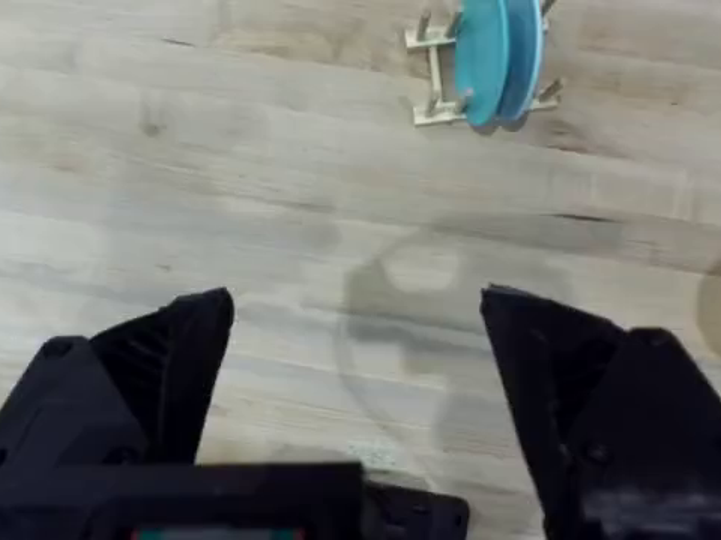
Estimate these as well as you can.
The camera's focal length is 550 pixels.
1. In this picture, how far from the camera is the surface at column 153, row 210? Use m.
0.517
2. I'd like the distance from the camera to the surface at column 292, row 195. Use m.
0.512
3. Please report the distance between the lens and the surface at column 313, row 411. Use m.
0.521
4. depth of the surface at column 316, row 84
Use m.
0.506
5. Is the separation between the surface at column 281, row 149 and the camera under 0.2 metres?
No
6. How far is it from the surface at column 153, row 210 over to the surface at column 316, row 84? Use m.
0.193
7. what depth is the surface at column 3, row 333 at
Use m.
0.528
